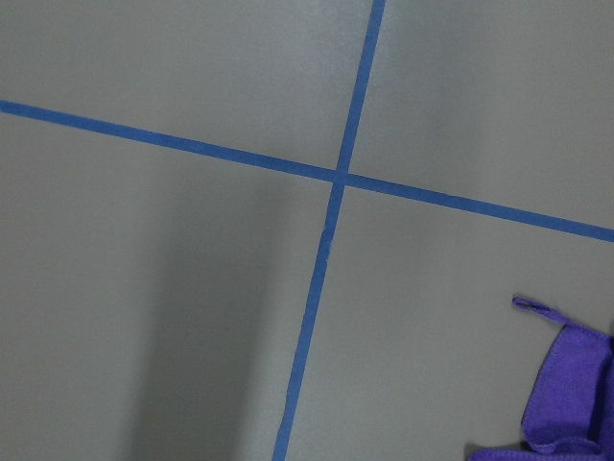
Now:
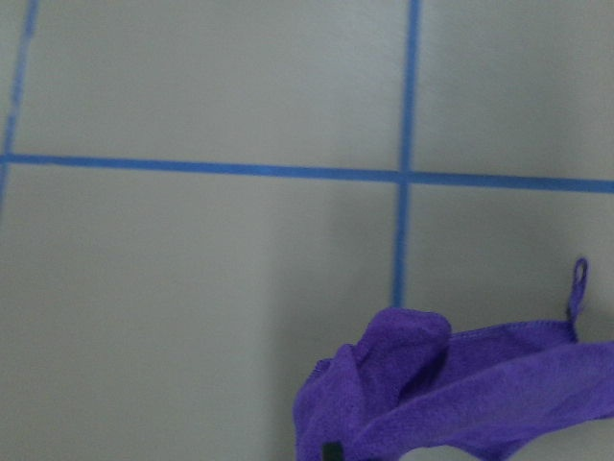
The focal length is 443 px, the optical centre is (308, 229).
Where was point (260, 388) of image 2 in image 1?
[165, 372]
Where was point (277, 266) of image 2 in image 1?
[199, 249]
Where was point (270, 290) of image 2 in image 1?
[187, 273]
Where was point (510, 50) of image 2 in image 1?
[461, 69]
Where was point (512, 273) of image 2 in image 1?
[426, 286]
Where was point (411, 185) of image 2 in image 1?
[346, 187]
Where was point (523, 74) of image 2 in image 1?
[468, 96]
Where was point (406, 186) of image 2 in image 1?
[341, 188]
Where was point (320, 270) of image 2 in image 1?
[244, 259]
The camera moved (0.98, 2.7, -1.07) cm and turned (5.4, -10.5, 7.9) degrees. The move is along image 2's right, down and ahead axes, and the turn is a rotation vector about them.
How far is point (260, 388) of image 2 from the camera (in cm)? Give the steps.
Same point in image 1: (165, 372)
Lens distortion: small
Without the rotation = (165, 372) rotated by (-5.4, 10.5, -7.9) degrees = (270, 426)
Disparity in y = 426 - 388 = 38 px
Pixels from centre = 426 - 229 = 197 px
Depth = (focal length × move down - pixels from centre × move ahead) / disparity = (443 × 2.7 - 197 × (-1.07)) / 38 = (1196.1 - (-210.79)) / 38 = 1406.89 / 38 = 37.0 cm
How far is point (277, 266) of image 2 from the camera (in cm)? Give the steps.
Same point in image 1: (199, 249)
Lens distortion: small
Without the rotation = (199, 249) rotated by (-5.4, 10.5, -7.9) degrees = (288, 299)
Disparity in y = 299 - 266 = 33 px
Pixels from centre = 299 - 229 = 70 px
Depth = (focal length × move down - pixels from centre × move ahead) / disparity = (443 × 2.7 - 70 × (-1.07)) / 33 = (1196.1 - (-74.9)) / 33 = 1271 / 33 = 38.5 cm
